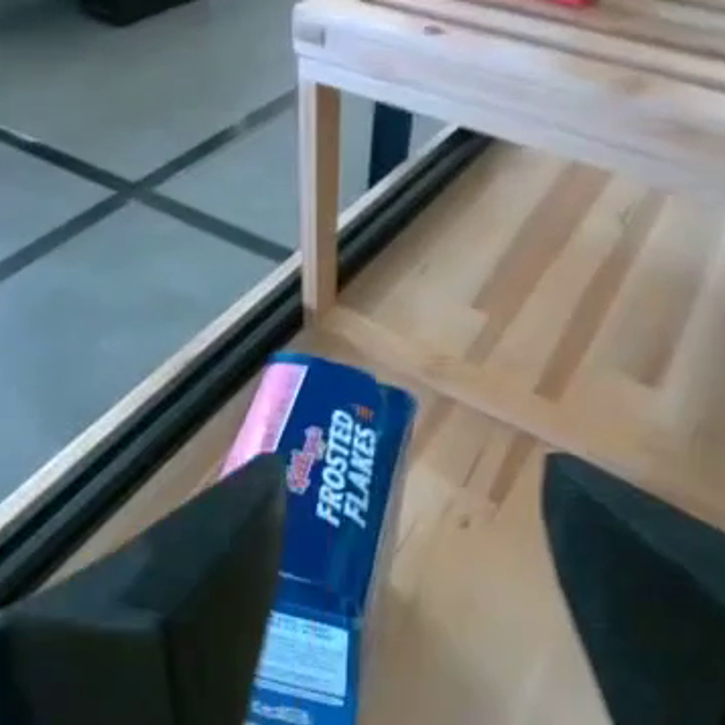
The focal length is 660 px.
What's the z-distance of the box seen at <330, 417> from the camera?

~16.2 centimetres

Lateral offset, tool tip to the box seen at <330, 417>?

1.9 centimetres left

